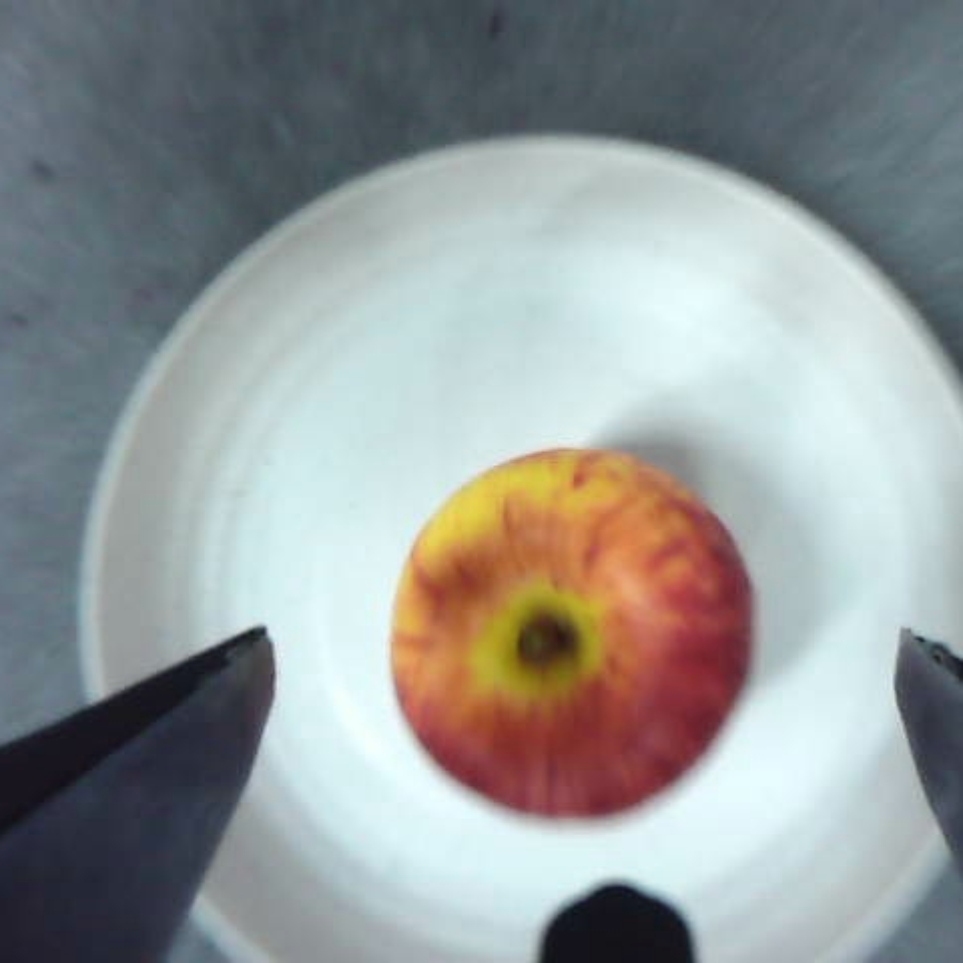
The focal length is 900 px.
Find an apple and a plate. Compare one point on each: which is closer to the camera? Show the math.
Apple: pixel (568, 630), depth ~ 15.4 cm
Plate: pixel (552, 303), depth ~ 22.2 cm
Comparison: 15.4 < 22.2
Answer: apple
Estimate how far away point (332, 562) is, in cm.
22.2
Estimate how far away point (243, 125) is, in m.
0.231
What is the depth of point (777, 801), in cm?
21.0
